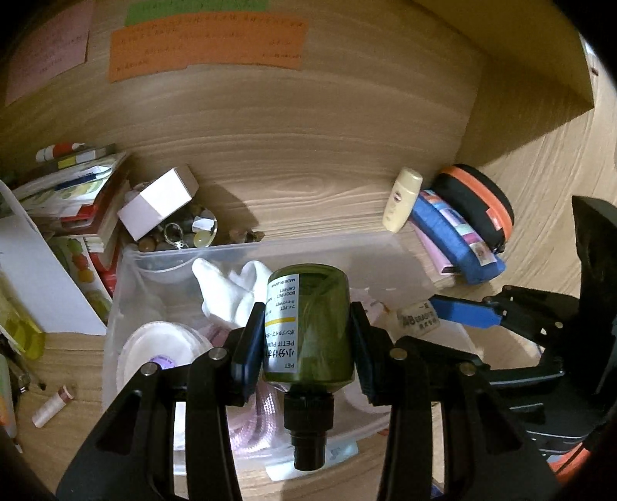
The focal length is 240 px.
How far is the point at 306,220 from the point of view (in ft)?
1.13

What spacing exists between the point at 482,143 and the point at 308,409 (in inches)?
17.37

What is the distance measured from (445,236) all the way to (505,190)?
0.490 feet

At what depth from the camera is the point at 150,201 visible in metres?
0.17

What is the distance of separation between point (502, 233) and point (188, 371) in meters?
0.38

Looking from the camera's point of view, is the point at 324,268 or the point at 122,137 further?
the point at 122,137

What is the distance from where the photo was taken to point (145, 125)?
0.17 meters

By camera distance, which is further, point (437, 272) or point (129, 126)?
point (437, 272)

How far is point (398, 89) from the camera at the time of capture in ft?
0.80

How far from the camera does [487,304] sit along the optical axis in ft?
0.42

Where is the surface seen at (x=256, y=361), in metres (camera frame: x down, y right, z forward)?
(0.043, -0.020, 0.082)

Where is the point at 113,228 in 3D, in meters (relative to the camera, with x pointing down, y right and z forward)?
(-0.019, -0.172, 0.156)

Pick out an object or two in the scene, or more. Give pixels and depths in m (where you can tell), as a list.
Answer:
- green pump bottle (308, 323): 0.089 m
- small tube (52, 406)
- white box (158, 202): 0.173 m
- clear plastic bin (127, 269)

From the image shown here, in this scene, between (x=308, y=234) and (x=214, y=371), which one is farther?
(x=308, y=234)

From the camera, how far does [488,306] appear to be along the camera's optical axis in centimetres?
12.5

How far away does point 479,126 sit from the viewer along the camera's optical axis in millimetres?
288

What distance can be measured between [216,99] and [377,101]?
0.636 feet

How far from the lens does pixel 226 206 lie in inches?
11.07
